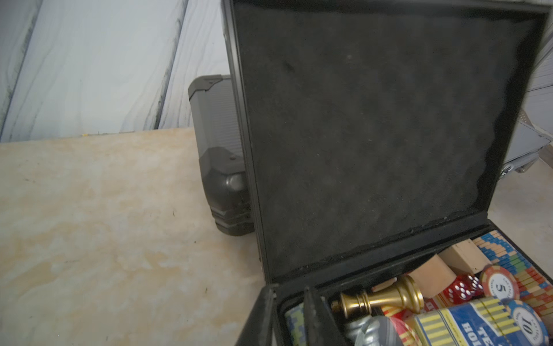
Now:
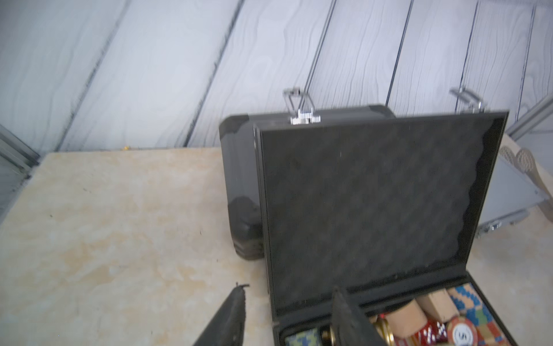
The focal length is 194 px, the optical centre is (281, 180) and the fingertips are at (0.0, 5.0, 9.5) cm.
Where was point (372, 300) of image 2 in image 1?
[388, 257]
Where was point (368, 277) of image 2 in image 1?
[381, 233]
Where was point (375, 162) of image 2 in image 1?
[392, 74]
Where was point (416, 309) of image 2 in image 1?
[440, 264]
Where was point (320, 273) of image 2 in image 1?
[324, 230]
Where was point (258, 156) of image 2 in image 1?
[231, 52]
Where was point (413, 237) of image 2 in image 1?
[431, 182]
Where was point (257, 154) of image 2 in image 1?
[229, 48]
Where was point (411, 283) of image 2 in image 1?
[430, 237]
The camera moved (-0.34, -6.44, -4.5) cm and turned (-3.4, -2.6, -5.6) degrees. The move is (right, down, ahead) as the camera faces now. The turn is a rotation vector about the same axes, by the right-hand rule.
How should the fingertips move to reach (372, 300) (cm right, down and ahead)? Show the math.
In image 1: (388, 257)
Lens distortion: small, but non-square pixels can throw off triangulation
Depth ≈ 23.2 cm
Right of the camera ≈ 10.9 cm
Down from the camera ≈ 13.4 cm
From the fingertips = (right, down, depth) − fingertips = (10.9, 13.4, 23.2) − (0.0, 5.0, 9.5) = (10.9, 8.4, 13.7) cm
Is that point where the fingertips would close? no
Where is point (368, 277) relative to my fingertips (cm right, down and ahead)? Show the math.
In image 1: (381, 233)
Lens distortion: small, but non-square pixels can throw off triangulation
Depth ≈ 23.9 cm
Right of the camera ≈ 10.7 cm
Down from the camera ≈ 11.1 cm
From the fingertips = (right, down, depth) − fingertips = (10.7, 11.1, 23.9) − (0.0, 5.0, 9.5) = (10.7, 6.1, 14.4) cm
Is that point where the fingertips would close? no
